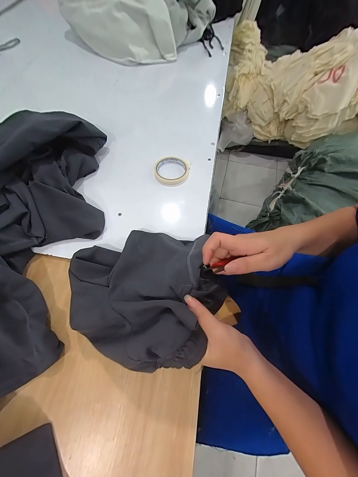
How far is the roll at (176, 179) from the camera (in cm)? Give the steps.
Opposite edges: (154, 170), (189, 170)
Physical span ≈ 9.9 cm
Span in pixels = 189 − 154 = 35 px
Focal length ≈ 180 px
Depth = focal length × physical span / span in pixels = 180 × 9.9 / 35 = 50.9 cm
